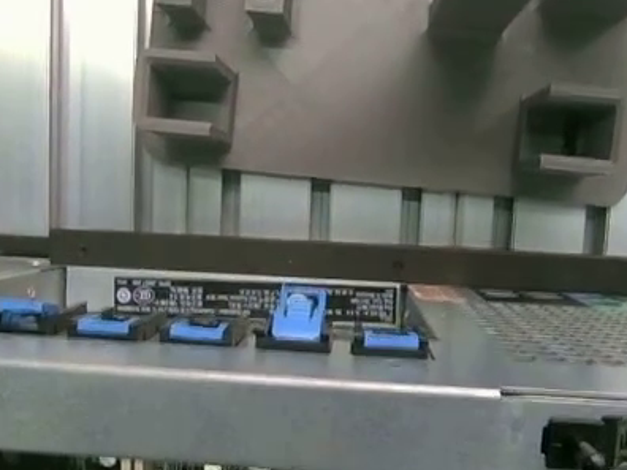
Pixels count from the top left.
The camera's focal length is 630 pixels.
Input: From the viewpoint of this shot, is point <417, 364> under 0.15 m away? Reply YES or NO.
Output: YES.
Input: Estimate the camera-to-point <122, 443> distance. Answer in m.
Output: 0.108 m.
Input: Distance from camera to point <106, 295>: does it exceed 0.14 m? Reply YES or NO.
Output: YES.
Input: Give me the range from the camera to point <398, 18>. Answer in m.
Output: 0.262 m.
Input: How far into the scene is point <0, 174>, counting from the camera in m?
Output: 0.277 m.
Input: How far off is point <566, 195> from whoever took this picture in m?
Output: 0.263 m.
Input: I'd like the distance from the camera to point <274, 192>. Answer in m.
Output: 0.272 m.
